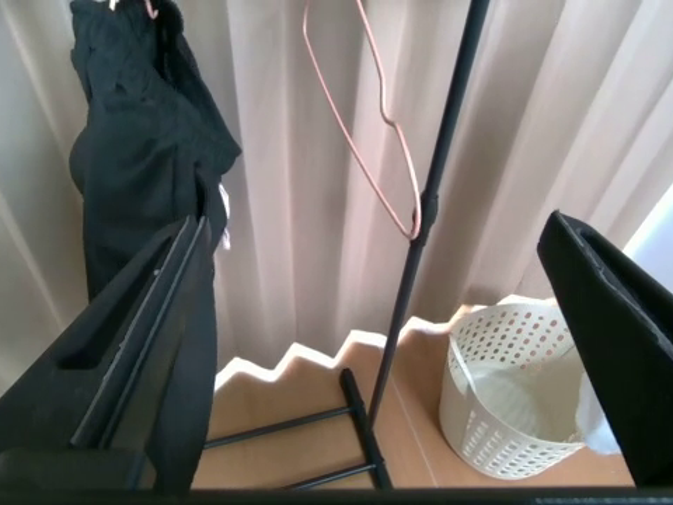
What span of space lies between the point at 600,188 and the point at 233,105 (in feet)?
3.138

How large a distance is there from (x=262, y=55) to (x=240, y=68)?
43 millimetres

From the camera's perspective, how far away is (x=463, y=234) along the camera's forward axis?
1211 mm

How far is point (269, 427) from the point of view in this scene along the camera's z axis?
1275mm

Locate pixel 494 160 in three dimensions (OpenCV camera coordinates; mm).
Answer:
(361, -211, 1038)

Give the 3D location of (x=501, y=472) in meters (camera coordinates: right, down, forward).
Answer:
(0.424, 0.565, 1.160)

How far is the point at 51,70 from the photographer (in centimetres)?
70.0

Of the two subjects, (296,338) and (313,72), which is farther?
(296,338)

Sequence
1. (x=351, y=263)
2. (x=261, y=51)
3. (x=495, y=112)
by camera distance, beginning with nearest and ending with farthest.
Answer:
(x=261, y=51) → (x=495, y=112) → (x=351, y=263)

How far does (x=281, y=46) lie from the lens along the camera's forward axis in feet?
2.477

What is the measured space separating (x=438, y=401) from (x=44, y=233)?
1105 millimetres

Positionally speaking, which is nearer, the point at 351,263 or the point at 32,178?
the point at 32,178

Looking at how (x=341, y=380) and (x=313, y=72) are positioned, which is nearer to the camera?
(x=313, y=72)

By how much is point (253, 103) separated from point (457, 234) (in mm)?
656

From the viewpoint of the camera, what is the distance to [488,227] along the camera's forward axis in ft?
3.974

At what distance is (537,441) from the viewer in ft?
3.202

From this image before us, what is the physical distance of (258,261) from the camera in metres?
1.058

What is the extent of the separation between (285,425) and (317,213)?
633 millimetres

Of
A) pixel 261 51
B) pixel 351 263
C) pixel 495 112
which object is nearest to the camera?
pixel 261 51

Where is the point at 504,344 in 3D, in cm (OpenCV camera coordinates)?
(48.9, 26.8, 132.2)

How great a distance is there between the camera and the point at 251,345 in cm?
130.3

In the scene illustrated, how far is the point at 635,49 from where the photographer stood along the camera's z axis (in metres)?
0.899

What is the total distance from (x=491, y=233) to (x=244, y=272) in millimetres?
662
